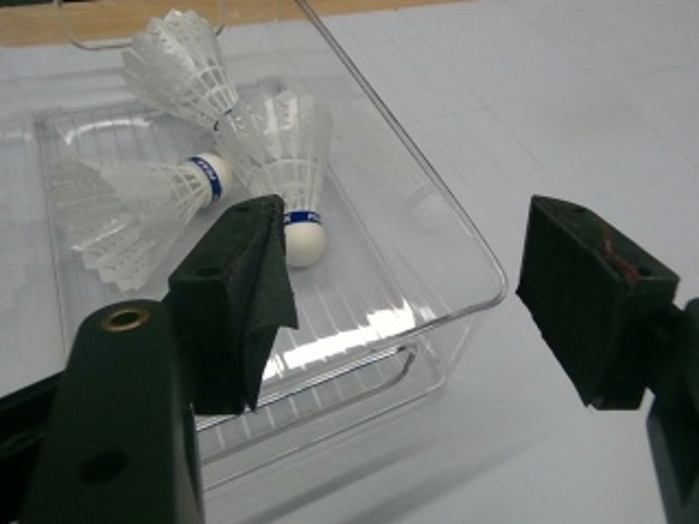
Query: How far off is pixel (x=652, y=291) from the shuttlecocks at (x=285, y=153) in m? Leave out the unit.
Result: 0.185
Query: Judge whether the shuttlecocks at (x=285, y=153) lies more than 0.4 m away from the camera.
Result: no
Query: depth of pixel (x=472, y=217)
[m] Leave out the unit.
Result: 0.281
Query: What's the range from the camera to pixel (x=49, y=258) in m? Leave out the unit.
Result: 0.239
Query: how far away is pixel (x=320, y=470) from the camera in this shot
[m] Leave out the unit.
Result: 0.189
